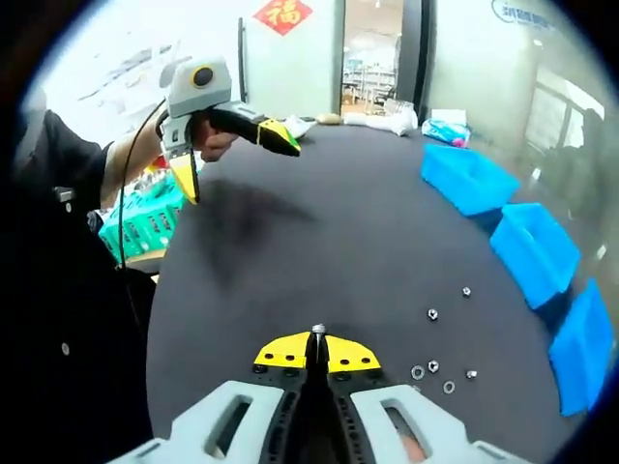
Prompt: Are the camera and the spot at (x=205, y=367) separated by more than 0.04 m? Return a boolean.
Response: True

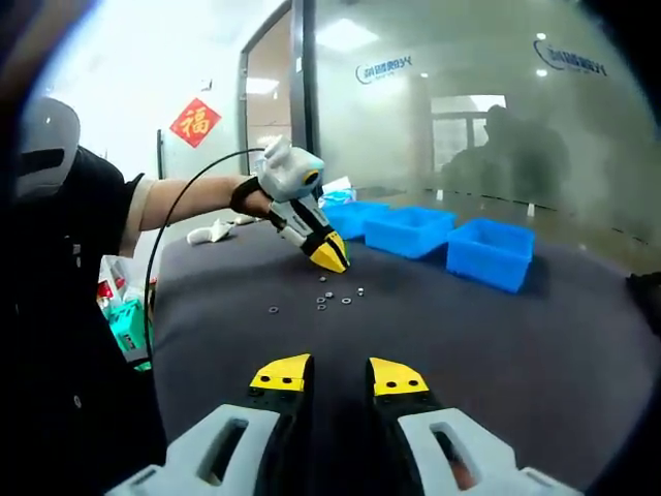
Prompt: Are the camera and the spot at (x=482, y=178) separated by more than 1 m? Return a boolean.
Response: False

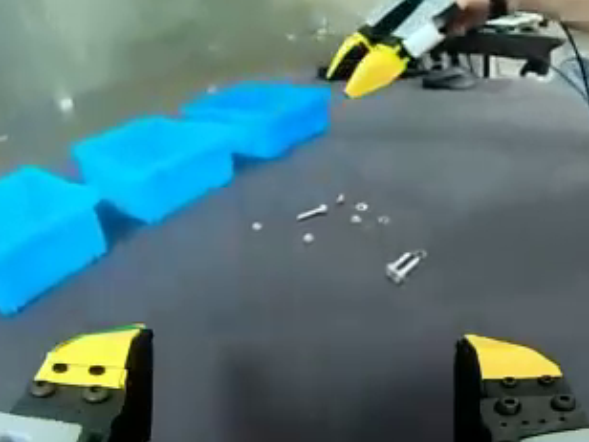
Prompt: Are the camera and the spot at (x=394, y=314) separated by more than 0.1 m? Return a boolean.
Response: True

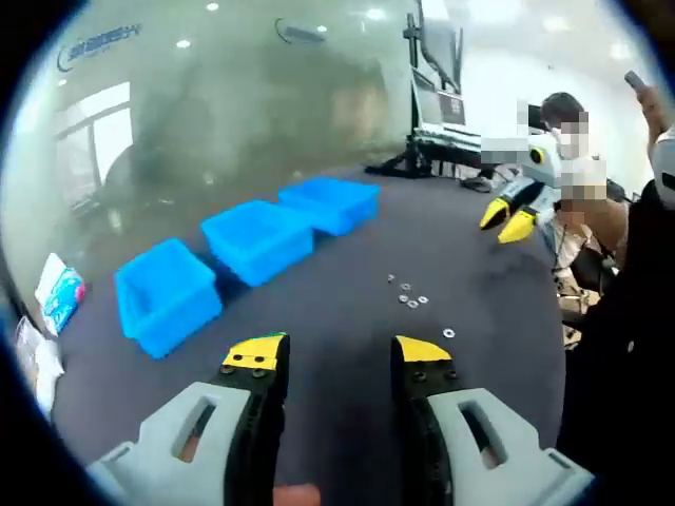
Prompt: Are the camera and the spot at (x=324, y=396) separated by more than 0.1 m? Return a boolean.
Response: True

